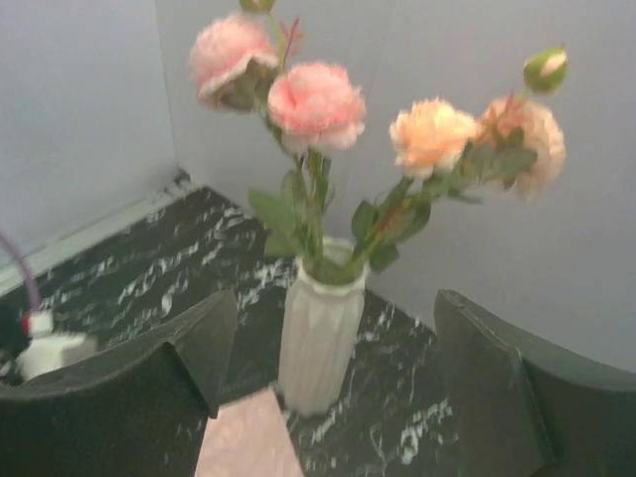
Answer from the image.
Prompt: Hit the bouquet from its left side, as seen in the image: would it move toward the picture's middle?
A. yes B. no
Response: B.

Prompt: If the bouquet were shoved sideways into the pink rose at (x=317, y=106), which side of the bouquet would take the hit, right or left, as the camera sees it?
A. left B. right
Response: A.

